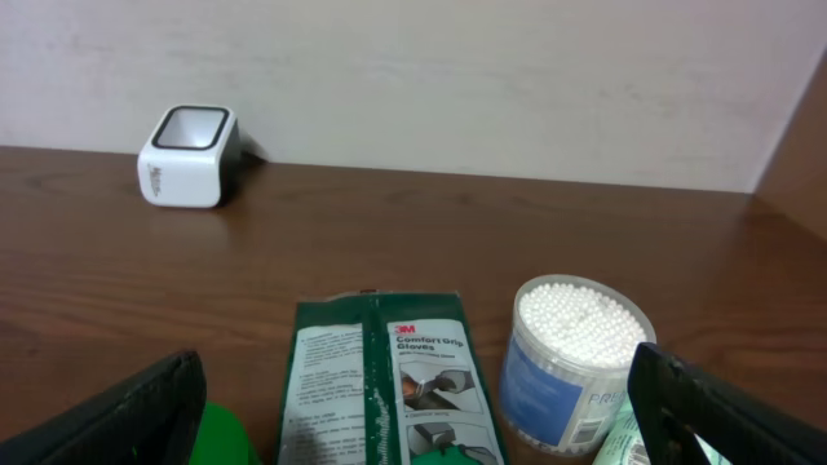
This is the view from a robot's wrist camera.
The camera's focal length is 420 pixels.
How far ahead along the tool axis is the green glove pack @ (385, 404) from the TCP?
Something like 11.9 centimeters.

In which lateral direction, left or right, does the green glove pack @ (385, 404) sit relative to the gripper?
I'm going with left.

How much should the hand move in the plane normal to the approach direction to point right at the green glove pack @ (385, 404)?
The gripper should go 1.6 centimeters left and 13.5 centimeters down.

